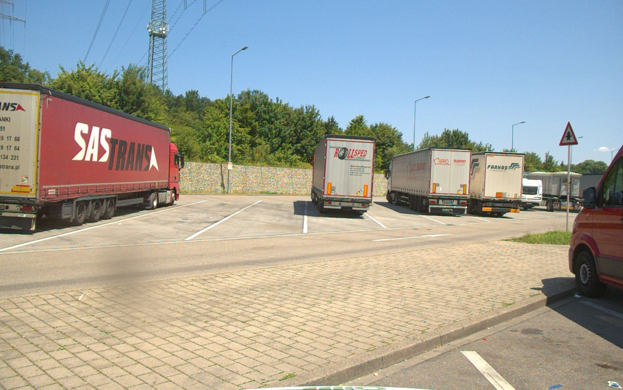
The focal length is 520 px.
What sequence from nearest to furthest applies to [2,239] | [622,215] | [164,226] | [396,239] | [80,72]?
[622,215]
[2,239]
[396,239]
[164,226]
[80,72]

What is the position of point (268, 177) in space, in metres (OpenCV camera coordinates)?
(-4.85, -1.40, 52.37)

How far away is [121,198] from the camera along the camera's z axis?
77.9 ft

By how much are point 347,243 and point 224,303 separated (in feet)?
28.8

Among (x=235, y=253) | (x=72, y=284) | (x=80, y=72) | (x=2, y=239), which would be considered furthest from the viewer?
(x=80, y=72)

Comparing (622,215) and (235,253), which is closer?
(622,215)

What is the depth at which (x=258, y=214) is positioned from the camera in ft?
85.5

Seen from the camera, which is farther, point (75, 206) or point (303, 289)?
point (75, 206)

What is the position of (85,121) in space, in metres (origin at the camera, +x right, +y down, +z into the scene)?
(-7.72, -2.22, 17.49)

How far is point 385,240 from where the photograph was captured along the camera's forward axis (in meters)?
16.0

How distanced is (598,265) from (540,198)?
40.0 m

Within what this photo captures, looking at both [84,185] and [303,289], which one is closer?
[303,289]

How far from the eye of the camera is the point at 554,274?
9.37 m

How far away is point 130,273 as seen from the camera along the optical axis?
903 cm

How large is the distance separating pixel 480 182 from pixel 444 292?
27.6 m

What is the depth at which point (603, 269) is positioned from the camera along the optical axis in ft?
25.3

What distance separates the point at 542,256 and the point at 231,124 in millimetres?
43418

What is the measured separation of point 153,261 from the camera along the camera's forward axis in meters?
10.7

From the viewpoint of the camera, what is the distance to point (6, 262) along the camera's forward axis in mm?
10346

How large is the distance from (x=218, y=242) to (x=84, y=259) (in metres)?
4.48

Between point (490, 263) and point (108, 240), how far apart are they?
399 inches

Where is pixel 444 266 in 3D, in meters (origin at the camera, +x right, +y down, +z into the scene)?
(2.40, 1.34, 9.87)

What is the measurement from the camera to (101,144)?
62.1ft
